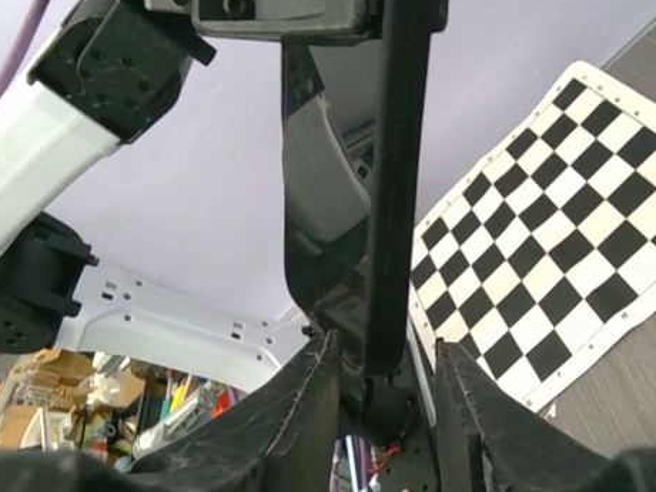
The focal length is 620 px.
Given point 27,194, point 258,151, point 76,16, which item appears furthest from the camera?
point 258,151

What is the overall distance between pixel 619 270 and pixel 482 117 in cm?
32.9

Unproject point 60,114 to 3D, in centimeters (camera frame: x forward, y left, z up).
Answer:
(33.7, 13.6, 6.7)

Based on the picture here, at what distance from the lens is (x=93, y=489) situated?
1.57 inches

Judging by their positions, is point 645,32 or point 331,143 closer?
point 331,143

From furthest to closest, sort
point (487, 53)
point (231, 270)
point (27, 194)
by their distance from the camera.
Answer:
point (231, 270)
point (487, 53)
point (27, 194)

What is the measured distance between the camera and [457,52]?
0.720m

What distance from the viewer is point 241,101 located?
73.9 cm

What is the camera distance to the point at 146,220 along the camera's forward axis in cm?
82.9

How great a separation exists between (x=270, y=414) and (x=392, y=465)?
546 mm

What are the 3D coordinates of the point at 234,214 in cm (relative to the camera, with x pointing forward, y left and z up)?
(83.5, 12.0, 4.0)

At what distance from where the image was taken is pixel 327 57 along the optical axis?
174 millimetres

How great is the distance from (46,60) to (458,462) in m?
0.301

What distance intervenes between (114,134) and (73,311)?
17.4 centimetres

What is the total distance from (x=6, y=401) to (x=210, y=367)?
349.0 centimetres

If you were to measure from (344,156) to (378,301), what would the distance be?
0.043 metres

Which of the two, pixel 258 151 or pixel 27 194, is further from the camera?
pixel 258 151

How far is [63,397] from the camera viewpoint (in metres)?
3.093

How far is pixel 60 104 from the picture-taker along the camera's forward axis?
1.089ft

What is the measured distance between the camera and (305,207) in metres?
0.198

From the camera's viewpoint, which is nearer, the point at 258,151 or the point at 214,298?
the point at 258,151

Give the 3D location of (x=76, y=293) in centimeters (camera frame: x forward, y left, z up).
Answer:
(47.9, 18.5, -3.6)

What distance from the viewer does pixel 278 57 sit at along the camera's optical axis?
27.94 inches
